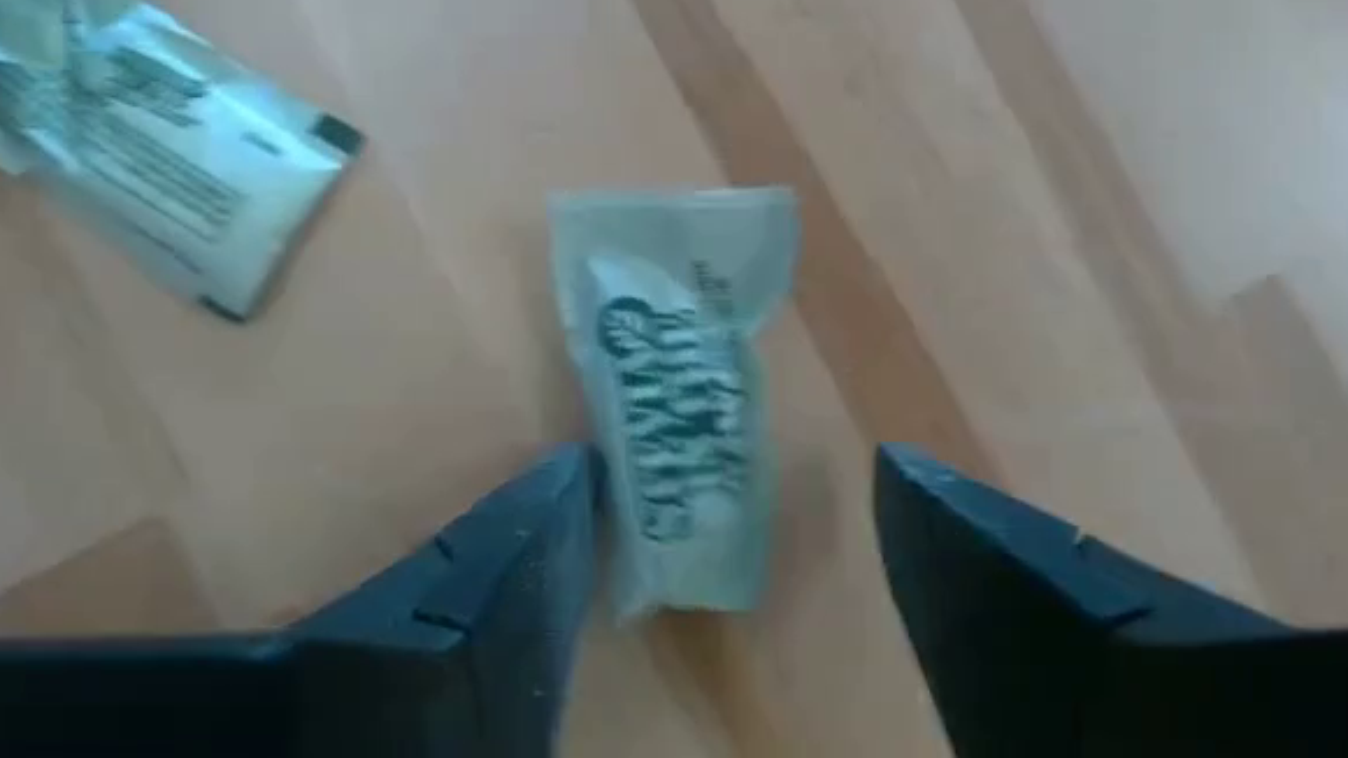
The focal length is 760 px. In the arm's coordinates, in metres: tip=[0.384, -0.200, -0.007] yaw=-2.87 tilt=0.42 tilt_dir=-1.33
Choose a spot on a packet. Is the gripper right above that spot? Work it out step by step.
Packet: pixel (675, 259)
Where the gripper would land: (743, 468)
Offset right in the image ≈ -0.010 m
Offset up in the image ≈ 0.030 m
Image right, in the arm's axes = (cos(yaw), sin(yaw)) = (cos(-2.87), sin(-2.87)) = (-0.963, -0.268)
Image up, in the arm's axes = (-sin(yaw), cos(yaw)) = (0.268, -0.963)
Move = offset right × image right + offset up × image up = -0.010 × (-0.963, -0.268) + 0.030 × (0.268, -0.963) = (0.018, -0.026) m
Target = tip + move = (0.384, -0.200) + (0.018, -0.026) = (0.402, -0.226) m
Distance to move = √(0.018² + (-0.026)²) = 0.032 m
Lined up (within 0.02 m)? 0.032 ≥ 0.02, so no
